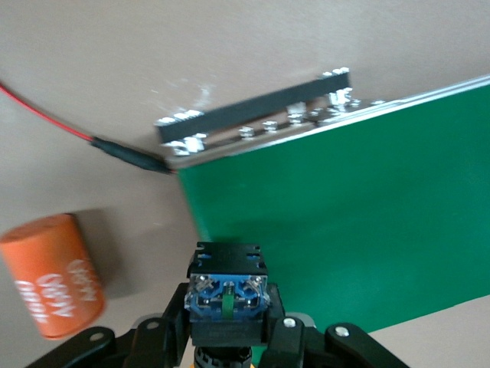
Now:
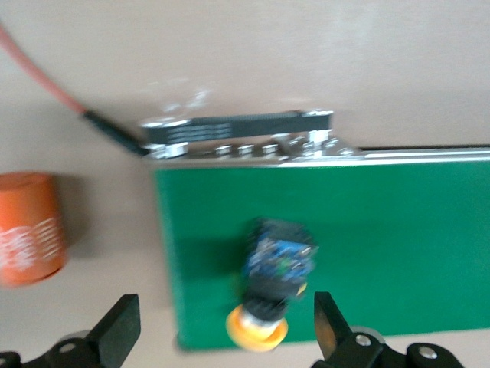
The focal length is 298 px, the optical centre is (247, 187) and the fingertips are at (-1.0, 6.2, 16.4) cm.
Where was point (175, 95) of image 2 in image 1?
[179, 98]
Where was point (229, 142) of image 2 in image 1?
[249, 126]
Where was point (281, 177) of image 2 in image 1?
[314, 145]
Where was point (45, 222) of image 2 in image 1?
[74, 265]
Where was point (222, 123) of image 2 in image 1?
[238, 105]
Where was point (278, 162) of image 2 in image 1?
[307, 128]
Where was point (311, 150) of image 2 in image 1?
[338, 111]
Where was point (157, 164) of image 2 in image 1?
[180, 162]
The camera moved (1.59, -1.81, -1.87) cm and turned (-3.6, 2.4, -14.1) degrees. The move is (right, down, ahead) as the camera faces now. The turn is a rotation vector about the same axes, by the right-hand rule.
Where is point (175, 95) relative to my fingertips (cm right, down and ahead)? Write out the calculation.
Match in image 1: (179, 98)
Lens distortion: small
Without the rotation = (179, 98) rotated by (3.6, -2.4, 14.1) degrees = (191, 60)
Shift in y = 60 - 95 = -35 px
Pixels from centre = 60 - 187 = -127 px
Depth = (focal length * move down - pixels from centre * move ahead) / shift = (298 * (-1.81) - (-127) * (-1.87)) / (-35) = (-539.38 - 237.49) / (-35) = -776.87 / (-35) = 22.2 cm
Right of the camera = (x - centre x) * depth / focal length = (175 - 247) * 22.2 / 298 = -5.4 cm
Down from the camera = (y - centre y) * depth / focal length = (95 - 187) * 22.2 / 298 = -6.9 cm
From the fingertips = (right, down, depth) - fingertips = (-5.4, -6.9, 22.2) - (-1.0, 6.2, 16.4) = (-4.4, -13.1, 5.8) cm
If I closed now, would that point be between the fingertips? no
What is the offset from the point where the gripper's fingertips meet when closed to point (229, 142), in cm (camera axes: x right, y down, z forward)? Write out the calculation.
Match in image 1: (249, 126)
Lens distortion: small
Without the rotation = (249, 126) rotated by (3.6, -2.4, 14.1) degrees = (254, 107)
Shift in y = 107 - 142 = -35 px
Pixels from centre = 107 - 187 = -80 px
Depth = (focal length * move down - pixels from centre * move ahead) / shift = (298 * (-1.81) - (-80) * (-1.87)) / (-35) = (-539.38 - 149.6) / (-35) = -688.98 / (-35) = 19.7 cm
Right of the camera = (x - centre x) * depth / focal length = (229 - 247) * 19.7 / 298 = -1.2 cm
Down from the camera = (y - centre y) * depth / focal length = (142 - 187) * 19.7 / 298 = -3.0 cm
From the fingertips = (right, down, depth) - fingertips = (-1.2, -3.0, 19.7) - (-1.0, 6.2, 16.4) = (-0.2, -9.2, 3.3) cm
If I closed now, would that point be between the fingertips? no
